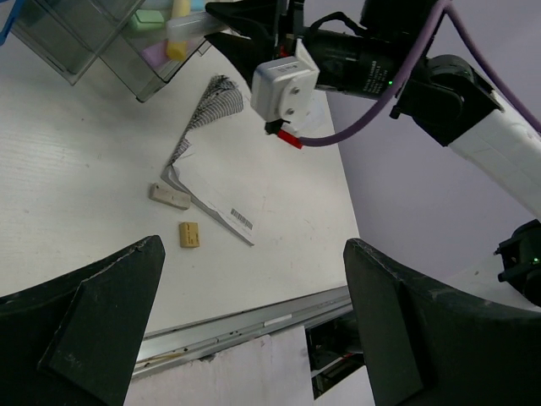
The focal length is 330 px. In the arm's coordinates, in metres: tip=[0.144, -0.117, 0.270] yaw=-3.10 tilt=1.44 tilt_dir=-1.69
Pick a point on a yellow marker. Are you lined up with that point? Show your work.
Yellow marker: pixel (177, 50)
Where the gripper would land if lowered straight down: (39, 306)
Error right in the image ≈ 0.028 m
Error up in the image ≈ 0.282 m
Image right, in the arm's axes = (cos(yaw), sin(yaw)) = (cos(-3.10), sin(-3.10)) = (-0.999, -0.042)
Image up, in the arm's axes = (-sin(yaw), cos(yaw)) = (0.042, -0.999)
Move = error right × image right + error up × image up = 0.028 × (-0.999, -0.042) + 0.282 × (0.042, -0.999) = (-0.016, -0.283) m
Goal = tip + move = (0.144, -0.117) + (-0.016, -0.283) = (0.128, -0.400) m
Length of the move = √((-0.016)² + (-0.283)²) = 0.283 m
Lined up (within 0.02 m)? 0.283 ≥ 0.02, so no
